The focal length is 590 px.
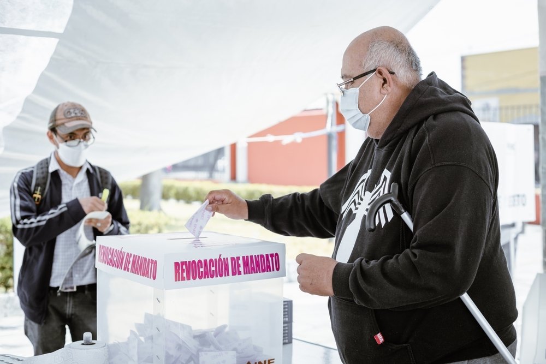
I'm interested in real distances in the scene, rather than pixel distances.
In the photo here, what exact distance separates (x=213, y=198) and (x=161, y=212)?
26.6 ft

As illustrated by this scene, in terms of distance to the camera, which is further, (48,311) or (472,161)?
(48,311)

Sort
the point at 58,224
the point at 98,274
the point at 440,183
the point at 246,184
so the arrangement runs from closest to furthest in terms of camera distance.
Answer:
the point at 440,183 → the point at 98,274 → the point at 58,224 → the point at 246,184

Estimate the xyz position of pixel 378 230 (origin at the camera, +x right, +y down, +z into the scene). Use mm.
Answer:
(267, 121, 1498)

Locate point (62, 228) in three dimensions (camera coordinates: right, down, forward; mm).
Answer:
(-870, 194, 2451)

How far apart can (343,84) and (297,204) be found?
0.55 m

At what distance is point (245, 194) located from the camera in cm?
1341

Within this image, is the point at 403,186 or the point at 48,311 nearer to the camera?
the point at 403,186

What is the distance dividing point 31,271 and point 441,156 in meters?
1.90

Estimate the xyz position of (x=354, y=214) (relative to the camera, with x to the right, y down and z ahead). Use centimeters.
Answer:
(23, 9, 165)

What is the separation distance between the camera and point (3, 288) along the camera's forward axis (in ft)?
18.6

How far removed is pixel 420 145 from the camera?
56.9 inches

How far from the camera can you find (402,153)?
4.92 feet

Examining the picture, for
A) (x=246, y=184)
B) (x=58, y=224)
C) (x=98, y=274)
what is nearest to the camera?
(x=98, y=274)

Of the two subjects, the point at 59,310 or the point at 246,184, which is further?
the point at 246,184

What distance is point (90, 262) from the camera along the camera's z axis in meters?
2.58

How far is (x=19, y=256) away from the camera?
4.99 metres

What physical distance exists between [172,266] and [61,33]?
141cm

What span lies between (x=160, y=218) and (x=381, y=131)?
6.97 metres

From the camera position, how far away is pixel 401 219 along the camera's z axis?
1465mm

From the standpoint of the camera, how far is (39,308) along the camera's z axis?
2496 mm

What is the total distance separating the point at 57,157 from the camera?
8.72ft

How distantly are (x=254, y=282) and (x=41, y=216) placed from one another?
1.30m
